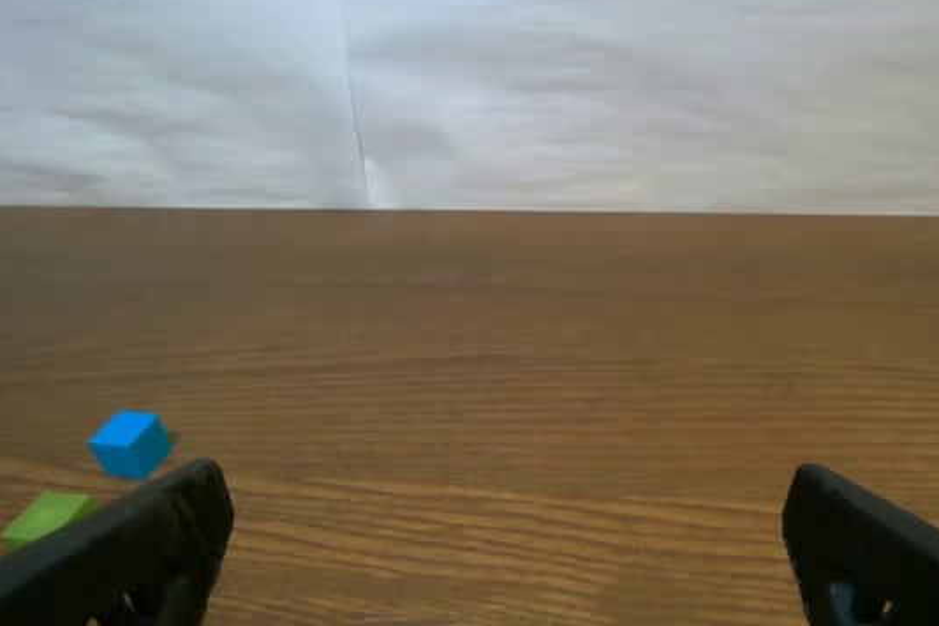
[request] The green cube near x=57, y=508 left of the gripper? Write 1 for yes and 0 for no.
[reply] 1
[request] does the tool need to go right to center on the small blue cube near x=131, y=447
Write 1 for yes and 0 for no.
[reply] 0
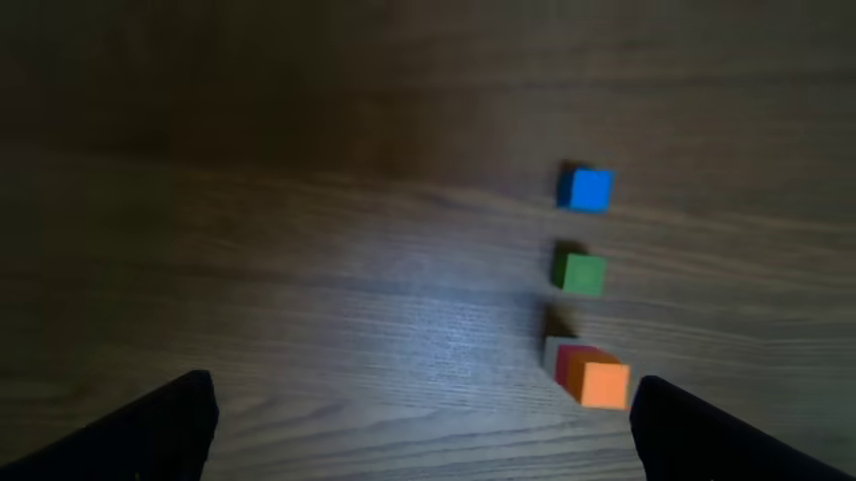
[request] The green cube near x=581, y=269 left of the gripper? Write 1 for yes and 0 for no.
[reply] 0
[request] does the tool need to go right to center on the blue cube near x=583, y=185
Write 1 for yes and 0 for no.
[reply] 1
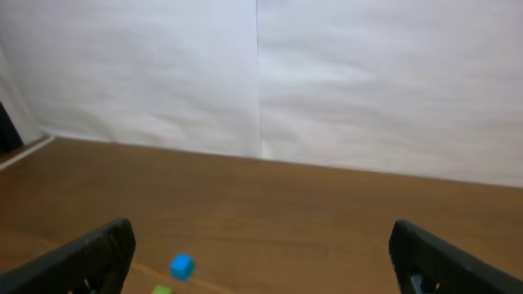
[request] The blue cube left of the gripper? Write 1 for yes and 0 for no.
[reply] 1
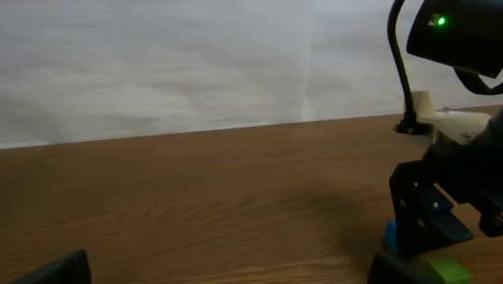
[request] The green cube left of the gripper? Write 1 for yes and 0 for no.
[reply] 0
